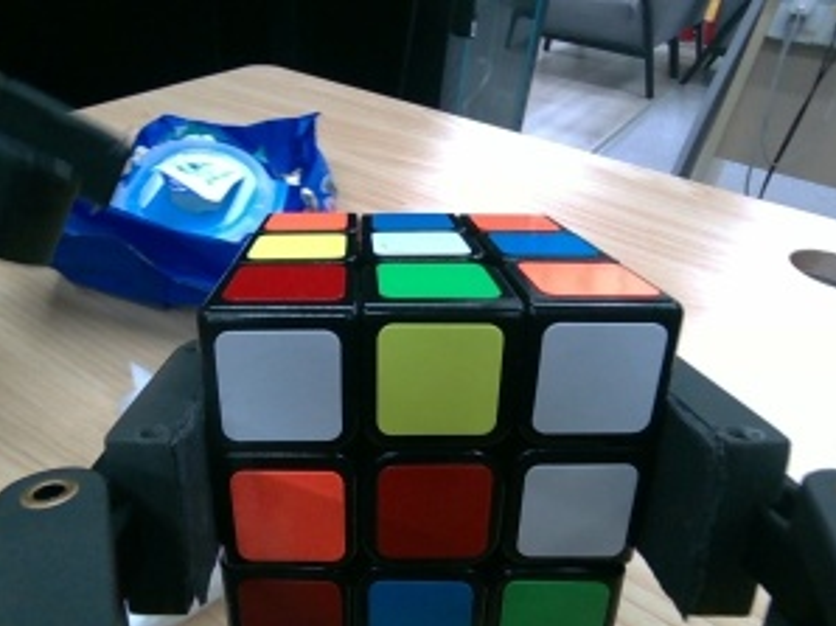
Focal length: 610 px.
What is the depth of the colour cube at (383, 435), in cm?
7.2
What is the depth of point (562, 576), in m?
0.08
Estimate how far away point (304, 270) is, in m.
0.07
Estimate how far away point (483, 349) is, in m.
0.07
